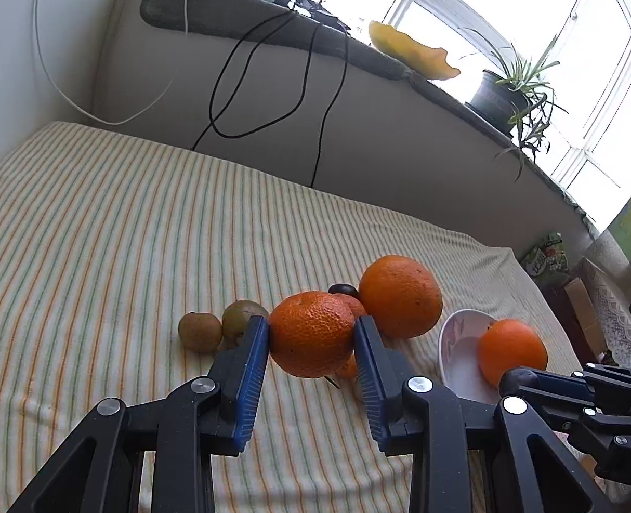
distance from the surface at (516, 35) to the tangerine at (310, 332) is roughly 1.784 meters
distance from the surface at (500, 139) to the striped table at (83, 235) is roughly 0.723 meters
distance from the surface at (563, 99) to the surface at (273, 261) is roughly 2.068 meters
distance from the surface at (267, 434) to the surface at (109, 52) is roughly 0.521 meters
Of the tangerine at (310, 332) and the striped table at (83, 235), the one in front from the camera's view is the tangerine.
The camera is separated from the surface at (563, 99) by 1.304 meters.
